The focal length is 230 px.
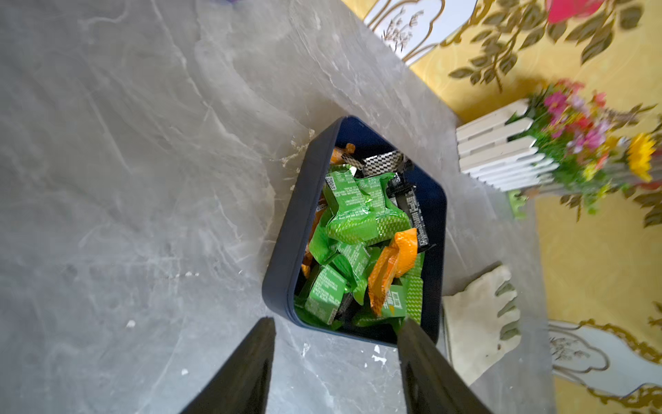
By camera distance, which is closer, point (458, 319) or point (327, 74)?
point (327, 74)

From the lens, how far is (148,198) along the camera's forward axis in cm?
17.4

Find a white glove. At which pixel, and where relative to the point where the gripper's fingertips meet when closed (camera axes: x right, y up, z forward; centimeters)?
[480,323], offset (24.9, -14.3, 29.4)

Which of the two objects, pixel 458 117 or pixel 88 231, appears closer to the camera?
pixel 88 231

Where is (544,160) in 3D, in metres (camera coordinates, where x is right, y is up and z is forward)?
(0.380, 0.066, 0.412)

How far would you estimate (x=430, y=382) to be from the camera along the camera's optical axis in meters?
0.060

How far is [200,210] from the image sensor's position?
0.192 m

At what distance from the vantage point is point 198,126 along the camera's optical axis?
0.665ft

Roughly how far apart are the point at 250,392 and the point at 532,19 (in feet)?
1.755

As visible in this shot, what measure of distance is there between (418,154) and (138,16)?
36.9cm

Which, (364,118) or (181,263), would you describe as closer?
(181,263)

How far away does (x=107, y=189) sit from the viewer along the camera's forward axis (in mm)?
162

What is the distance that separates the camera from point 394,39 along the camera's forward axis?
1.343 ft

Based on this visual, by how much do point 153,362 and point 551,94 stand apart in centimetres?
55.7

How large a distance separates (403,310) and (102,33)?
356 mm

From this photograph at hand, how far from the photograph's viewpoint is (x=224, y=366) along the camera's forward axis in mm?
70

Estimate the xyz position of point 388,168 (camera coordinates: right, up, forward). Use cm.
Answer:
(5.9, 3.2, 24.5)

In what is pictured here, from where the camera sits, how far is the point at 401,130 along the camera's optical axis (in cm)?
37.2
